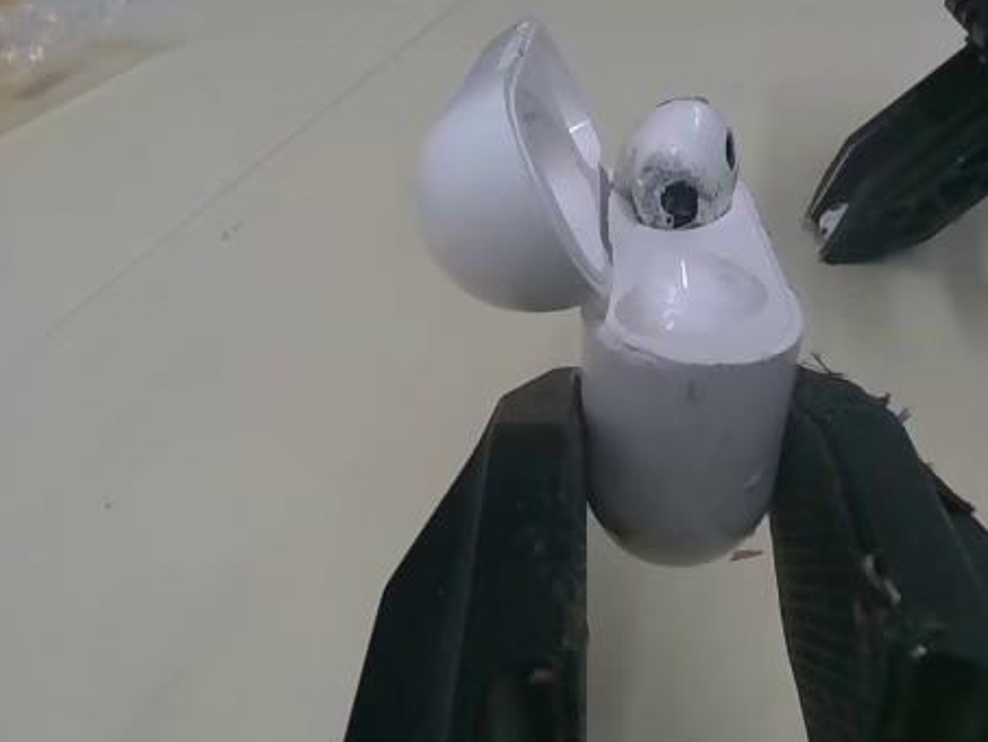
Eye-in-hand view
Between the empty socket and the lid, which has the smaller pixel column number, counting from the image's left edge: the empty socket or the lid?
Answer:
The lid
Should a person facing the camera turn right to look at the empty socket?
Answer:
No
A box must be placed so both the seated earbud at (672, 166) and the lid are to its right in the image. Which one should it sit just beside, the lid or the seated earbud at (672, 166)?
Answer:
The lid
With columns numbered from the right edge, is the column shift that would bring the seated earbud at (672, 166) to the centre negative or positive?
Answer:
Positive
